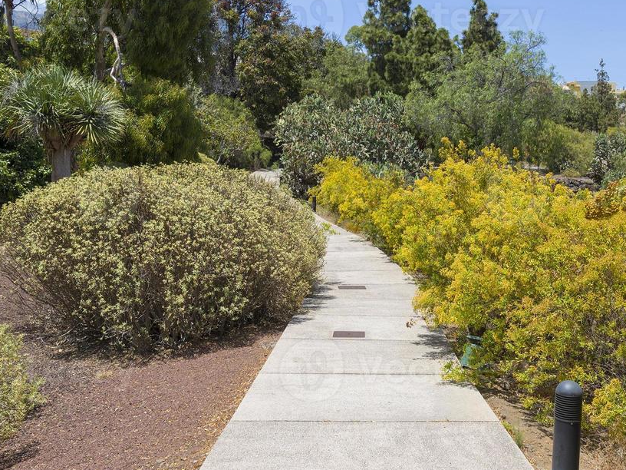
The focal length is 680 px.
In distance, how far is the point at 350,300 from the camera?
9.26 metres

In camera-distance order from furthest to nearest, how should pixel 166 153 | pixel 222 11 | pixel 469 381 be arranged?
pixel 222 11 > pixel 166 153 > pixel 469 381

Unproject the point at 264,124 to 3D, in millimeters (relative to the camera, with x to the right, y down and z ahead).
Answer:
(-3105, -7155, 44045)

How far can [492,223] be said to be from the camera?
581 cm

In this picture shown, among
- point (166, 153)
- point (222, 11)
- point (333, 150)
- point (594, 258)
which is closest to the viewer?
point (594, 258)

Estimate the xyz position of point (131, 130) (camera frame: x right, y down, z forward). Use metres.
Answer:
(-4.53, -2.62, 17.34)

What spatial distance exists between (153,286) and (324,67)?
39750 mm

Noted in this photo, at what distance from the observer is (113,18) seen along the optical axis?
19.8 metres

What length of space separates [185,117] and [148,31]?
260cm

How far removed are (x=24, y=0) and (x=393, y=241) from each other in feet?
50.1

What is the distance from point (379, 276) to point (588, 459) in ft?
21.5

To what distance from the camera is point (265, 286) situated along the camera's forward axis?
7.93m

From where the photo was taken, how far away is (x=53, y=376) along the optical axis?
6.60 meters

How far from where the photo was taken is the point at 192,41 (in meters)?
20.3

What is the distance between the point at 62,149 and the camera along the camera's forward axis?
593 inches

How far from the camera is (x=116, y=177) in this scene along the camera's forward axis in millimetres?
7667

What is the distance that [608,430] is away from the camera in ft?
14.7

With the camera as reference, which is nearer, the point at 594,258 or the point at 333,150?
the point at 594,258

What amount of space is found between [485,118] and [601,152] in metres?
11.3

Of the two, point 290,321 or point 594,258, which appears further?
point 290,321

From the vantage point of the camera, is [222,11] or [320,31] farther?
[320,31]

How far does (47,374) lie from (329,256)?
7.24m

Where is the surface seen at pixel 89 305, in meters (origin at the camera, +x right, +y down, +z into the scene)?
(-2.28, 0.72, 7.15)
